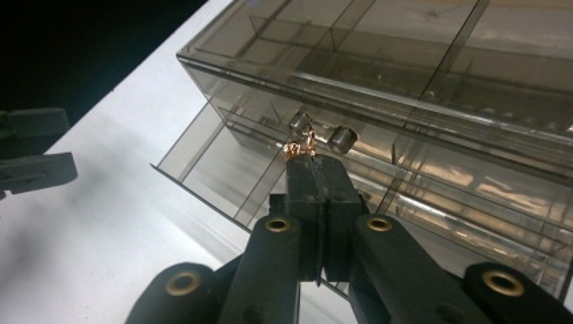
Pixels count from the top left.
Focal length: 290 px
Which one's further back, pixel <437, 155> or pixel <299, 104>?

It would be pixel <299, 104>.

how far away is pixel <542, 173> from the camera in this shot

9.3 centimetres or so.

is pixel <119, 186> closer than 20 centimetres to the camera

No.

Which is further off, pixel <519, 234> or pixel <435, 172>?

Pixel <519, 234>, by depth.

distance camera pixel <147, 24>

Roughly 50.1 centimetres from the viewpoint.

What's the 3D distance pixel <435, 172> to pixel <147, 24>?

53.7 centimetres

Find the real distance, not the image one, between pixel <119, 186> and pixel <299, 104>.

I get 24.2 centimetres.

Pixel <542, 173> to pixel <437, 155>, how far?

~3.2 centimetres

